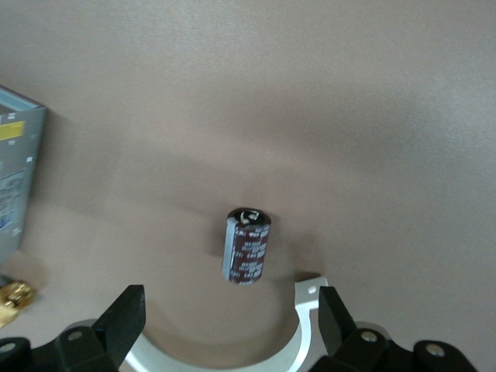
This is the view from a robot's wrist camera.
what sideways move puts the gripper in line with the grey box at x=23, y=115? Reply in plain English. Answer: Something like 5.1 in left.
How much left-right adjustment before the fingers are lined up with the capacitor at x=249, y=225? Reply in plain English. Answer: Around 0.4 in right.
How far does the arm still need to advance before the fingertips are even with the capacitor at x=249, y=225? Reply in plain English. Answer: 1.5 in from the fingertips.
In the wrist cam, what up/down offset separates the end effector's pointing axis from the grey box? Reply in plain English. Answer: Estimate: 4.2 in up.
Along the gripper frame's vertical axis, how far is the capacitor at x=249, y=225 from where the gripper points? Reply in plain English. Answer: Go 1.4 in up.
